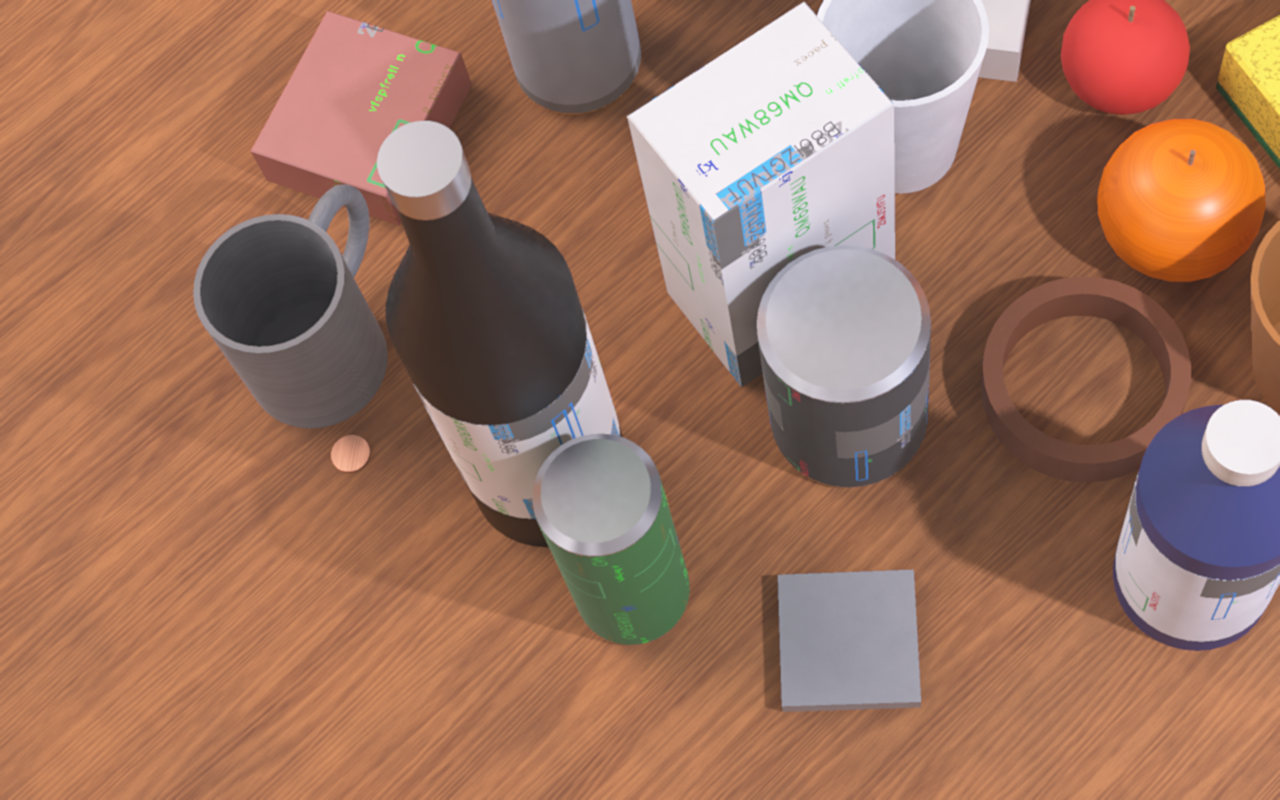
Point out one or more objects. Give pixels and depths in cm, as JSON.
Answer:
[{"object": "tile", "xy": [848, 641], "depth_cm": 95.1}, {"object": "coin", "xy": [350, 453], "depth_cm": 102.3}]

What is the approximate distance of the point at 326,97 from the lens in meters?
1.07

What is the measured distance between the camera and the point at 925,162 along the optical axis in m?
1.01

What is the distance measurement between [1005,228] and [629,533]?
29.2 cm

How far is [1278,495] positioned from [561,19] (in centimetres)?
40.0

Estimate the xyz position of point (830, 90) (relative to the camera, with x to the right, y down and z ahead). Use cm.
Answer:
(7.9, -12.8, 87.9)

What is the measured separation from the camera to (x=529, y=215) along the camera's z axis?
1066mm

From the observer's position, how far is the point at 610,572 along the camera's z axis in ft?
2.86

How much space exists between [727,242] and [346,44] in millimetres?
295

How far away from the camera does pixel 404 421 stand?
1029mm

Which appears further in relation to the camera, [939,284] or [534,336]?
[939,284]

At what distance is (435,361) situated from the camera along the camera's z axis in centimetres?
82.0

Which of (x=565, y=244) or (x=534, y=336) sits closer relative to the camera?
(x=534, y=336)

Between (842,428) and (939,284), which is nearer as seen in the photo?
(842,428)

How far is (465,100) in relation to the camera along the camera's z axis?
109.7 centimetres

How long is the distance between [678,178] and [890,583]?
0.22 m

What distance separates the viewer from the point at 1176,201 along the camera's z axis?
956 millimetres

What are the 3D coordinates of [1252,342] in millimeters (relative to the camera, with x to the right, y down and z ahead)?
(277, -26, 960)
